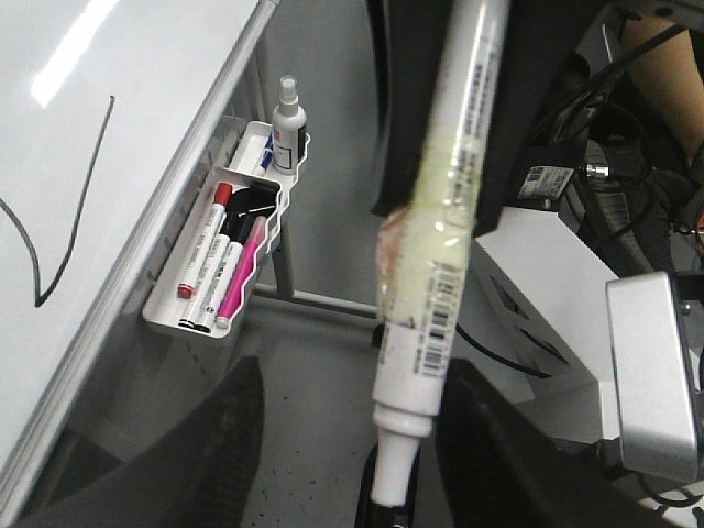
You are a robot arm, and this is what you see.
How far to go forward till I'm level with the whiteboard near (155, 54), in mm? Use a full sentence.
For the fingertips to be even with the whiteboard near (155, 54), the arm must advance 368 millimeters.
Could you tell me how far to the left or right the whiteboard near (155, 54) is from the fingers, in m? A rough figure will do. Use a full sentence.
The left-right offset of the whiteboard near (155, 54) with respect to the end effector is 0.15 meters to the left.
